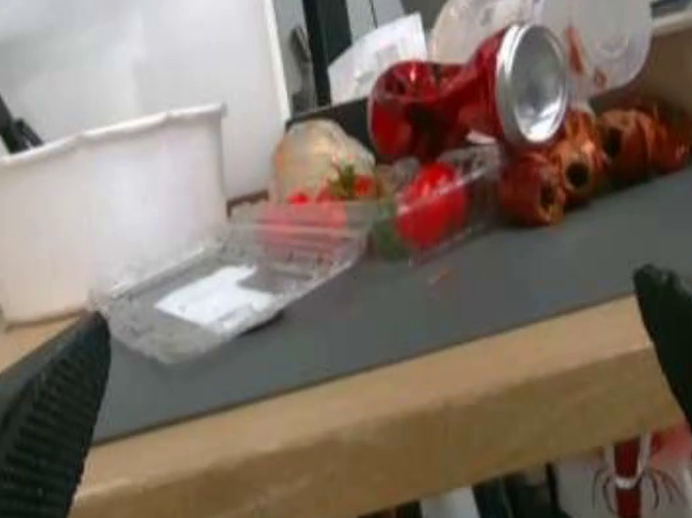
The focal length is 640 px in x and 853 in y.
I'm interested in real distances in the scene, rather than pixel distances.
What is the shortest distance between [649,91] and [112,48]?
0.64 meters

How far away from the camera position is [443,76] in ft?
1.44

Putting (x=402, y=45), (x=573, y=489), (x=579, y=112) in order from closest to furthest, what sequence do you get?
1. (x=579, y=112)
2. (x=402, y=45)
3. (x=573, y=489)

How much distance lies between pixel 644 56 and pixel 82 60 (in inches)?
26.56

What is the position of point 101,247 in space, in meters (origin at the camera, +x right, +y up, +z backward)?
(-0.181, 0.006, -0.466)

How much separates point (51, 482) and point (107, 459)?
0.402 ft

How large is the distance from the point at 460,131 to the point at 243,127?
1.524ft

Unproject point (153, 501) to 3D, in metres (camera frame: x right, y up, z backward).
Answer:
(-0.058, -0.055, -0.190)

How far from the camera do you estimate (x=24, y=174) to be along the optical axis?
0.43m

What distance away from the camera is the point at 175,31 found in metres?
0.78

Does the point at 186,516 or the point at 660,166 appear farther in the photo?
the point at 660,166

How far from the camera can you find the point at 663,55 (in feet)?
1.33

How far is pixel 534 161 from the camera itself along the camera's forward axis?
35.7 cm

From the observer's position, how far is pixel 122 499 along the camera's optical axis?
18.9 centimetres

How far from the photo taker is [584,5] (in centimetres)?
36.8

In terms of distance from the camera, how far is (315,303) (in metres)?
0.32

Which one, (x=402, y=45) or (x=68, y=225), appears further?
(x=402, y=45)

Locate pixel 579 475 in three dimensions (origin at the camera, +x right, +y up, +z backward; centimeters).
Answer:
(52.0, -36.4, -144.9)

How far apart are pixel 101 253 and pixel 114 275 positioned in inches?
0.63

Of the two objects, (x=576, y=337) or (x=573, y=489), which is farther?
(x=573, y=489)

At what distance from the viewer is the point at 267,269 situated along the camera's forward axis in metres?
0.38

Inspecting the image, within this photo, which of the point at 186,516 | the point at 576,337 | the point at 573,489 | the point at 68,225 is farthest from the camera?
the point at 573,489
